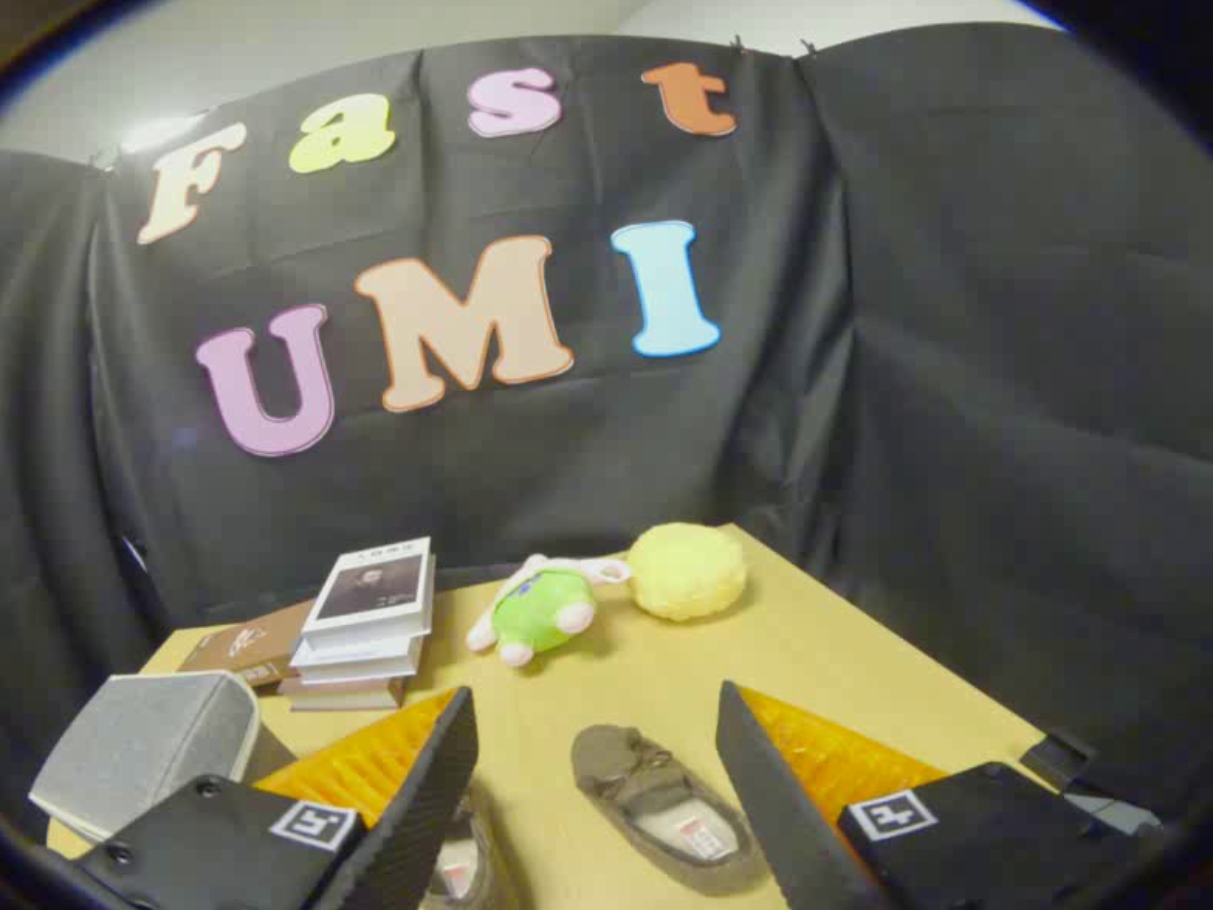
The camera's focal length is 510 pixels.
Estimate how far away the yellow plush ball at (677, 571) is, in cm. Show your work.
True span ≈ 15.2 cm
Edges: (631, 577), (744, 563)
Span in pixels = √((744 - 631)² + (577 - 563)²) = 114 px
Distance from the camera = focal length · true span / span in pixels = 510 · 15.2 / 114 = 68.0 cm
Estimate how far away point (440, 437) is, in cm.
96.6
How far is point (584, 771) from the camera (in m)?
0.348
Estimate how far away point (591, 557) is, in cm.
105.0
